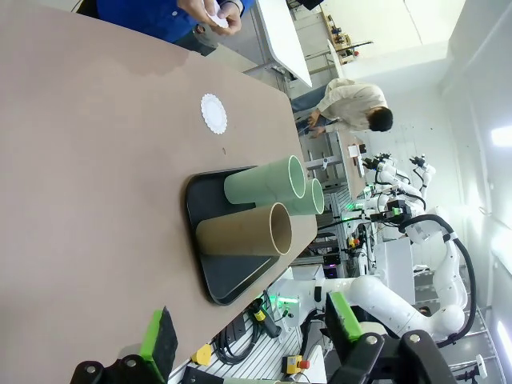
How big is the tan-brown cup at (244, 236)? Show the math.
Real span ≈ 16.5 cm
Opposite edges: (200, 247), (290, 226)
Apparent span = √((290 − 200)² + (247 − 226)²) = 92 px
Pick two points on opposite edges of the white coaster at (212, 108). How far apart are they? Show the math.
Real span ≈ 9.8 cm
Opposite edges: (207, 93), (220, 134)
Apparent span = √((220 − 207)² + (134 − 93)²) = 43 px
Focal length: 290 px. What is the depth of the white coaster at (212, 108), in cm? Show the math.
Distance from the camera = focal length × real span ÷ apparent span = 290 × 9.8 ÷ 43 = 66.1 cm
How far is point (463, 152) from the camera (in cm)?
394.4
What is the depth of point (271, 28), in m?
1.20
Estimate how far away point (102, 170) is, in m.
0.37
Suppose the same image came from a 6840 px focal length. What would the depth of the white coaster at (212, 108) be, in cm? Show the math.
Distance from the camera = focal length × real span ÷ apparent span = 6840 × 9.8 ÷ 43 = 1558.9 cm
